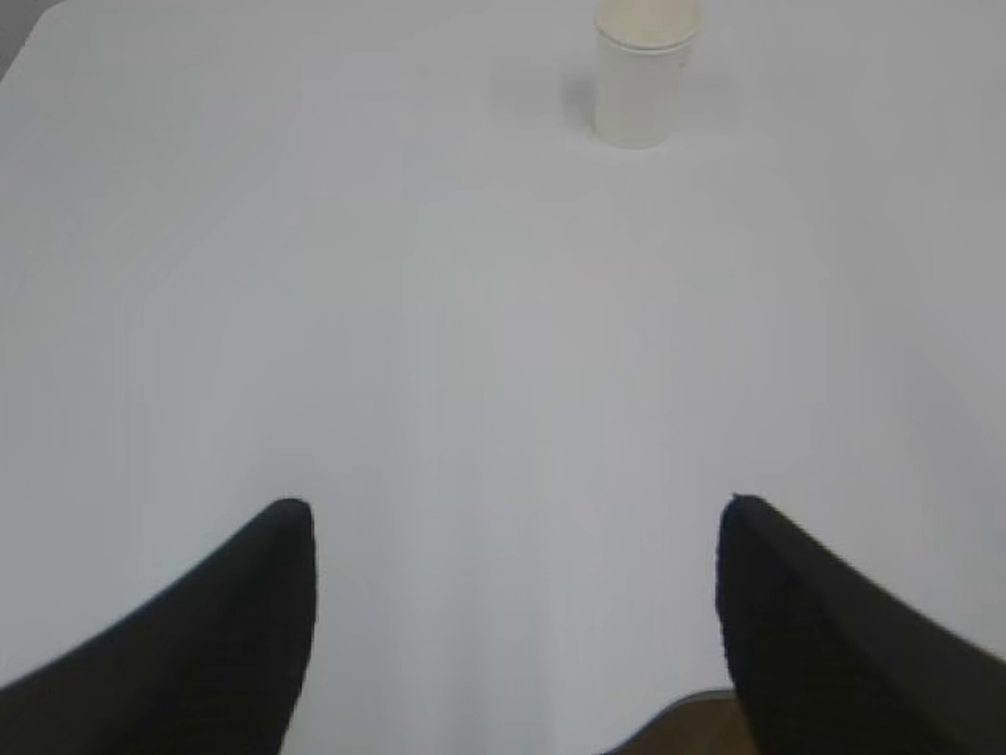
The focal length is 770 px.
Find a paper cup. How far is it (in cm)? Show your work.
Position in the image: (645, 71)
Opposite edges: (597, 72), (682, 75)
Size in pixels = sqrt((682 - 597)^2 + (75 - 72)^2) = 85 px
Actual size: about 5.5 cm
Distance from the camera = focal length * actual size / size in pixels = 770 * 5.5 / 85 = 49.8 cm
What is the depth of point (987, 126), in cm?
56.8
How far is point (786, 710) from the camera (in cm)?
8.9
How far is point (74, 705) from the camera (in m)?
0.07
